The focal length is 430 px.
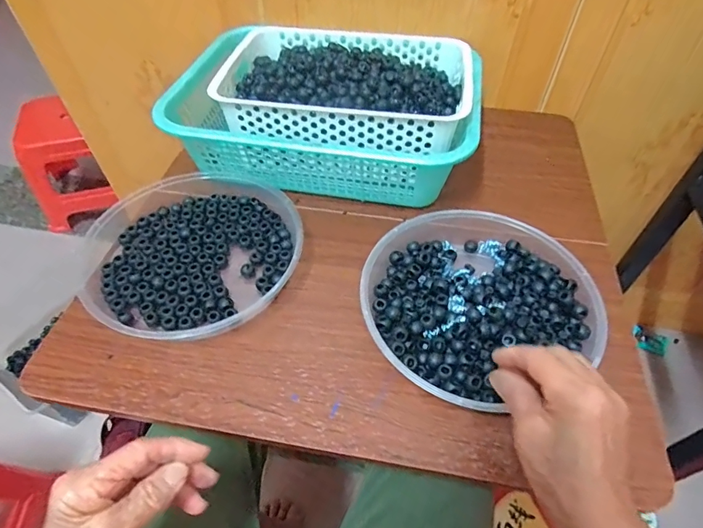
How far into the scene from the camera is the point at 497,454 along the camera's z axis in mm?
357

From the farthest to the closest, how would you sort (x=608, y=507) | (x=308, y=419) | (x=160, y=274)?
(x=160, y=274) → (x=308, y=419) → (x=608, y=507)

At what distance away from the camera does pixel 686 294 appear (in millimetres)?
1008

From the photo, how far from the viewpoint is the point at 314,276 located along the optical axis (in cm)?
48.8

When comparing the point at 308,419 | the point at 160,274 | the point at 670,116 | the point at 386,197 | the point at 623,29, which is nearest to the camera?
the point at 308,419

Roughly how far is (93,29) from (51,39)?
0.116 metres

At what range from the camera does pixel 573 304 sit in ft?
1.369

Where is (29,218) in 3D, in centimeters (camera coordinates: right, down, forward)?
(-99.9, -14.3, 133.1)

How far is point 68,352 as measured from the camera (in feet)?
1.381

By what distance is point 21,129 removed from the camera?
120.6 centimetres

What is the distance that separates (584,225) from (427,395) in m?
0.325

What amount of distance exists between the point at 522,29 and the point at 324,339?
21.85 inches

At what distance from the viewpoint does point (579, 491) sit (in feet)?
0.776

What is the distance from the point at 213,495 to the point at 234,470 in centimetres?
2.9

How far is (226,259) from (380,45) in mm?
400

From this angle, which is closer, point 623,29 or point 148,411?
point 148,411

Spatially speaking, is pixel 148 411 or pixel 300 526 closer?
pixel 148 411

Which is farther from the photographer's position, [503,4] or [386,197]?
[503,4]

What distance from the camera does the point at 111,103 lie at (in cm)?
88.2

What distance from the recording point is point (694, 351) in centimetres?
104.5

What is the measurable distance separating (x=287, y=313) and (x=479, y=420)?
213mm

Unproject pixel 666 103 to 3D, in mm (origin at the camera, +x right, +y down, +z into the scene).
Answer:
(506, -257, 687)

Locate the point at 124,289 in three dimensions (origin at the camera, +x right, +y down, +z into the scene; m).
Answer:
(-0.243, 0.027, 0.459)
